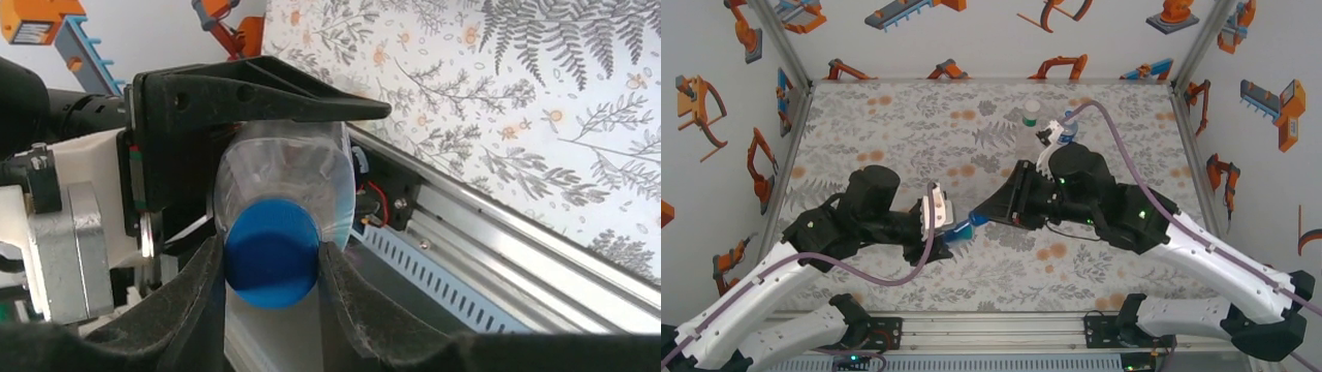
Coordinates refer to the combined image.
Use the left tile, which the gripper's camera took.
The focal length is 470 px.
(1) how far to the blue cap seen at column 272, row 244 from the fingertips
(in m) A rough figure will do. Tell me briefly.
Solution: It measures 0.01 m.
